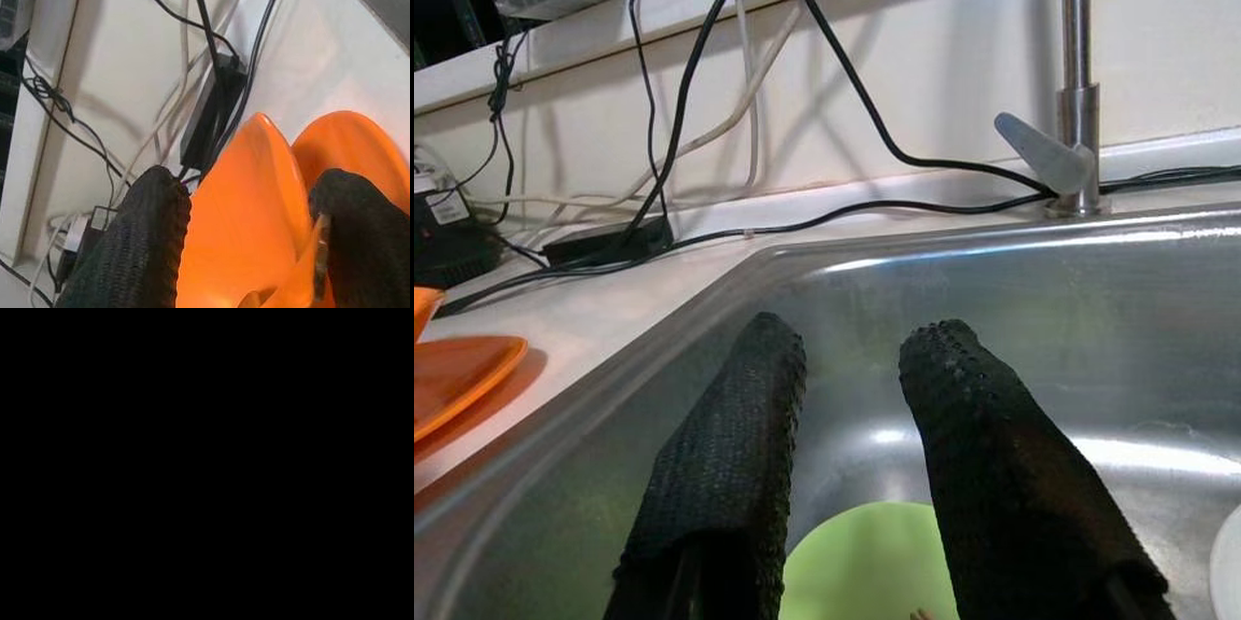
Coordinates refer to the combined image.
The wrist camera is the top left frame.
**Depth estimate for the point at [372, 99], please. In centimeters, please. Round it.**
23 centimeters

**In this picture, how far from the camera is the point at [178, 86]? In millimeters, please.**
526 millimeters

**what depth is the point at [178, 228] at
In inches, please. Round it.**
3 inches

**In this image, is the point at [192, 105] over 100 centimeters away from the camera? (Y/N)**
N

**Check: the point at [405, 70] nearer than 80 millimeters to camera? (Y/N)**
N

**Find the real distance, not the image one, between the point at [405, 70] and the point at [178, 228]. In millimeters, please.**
165 millimeters

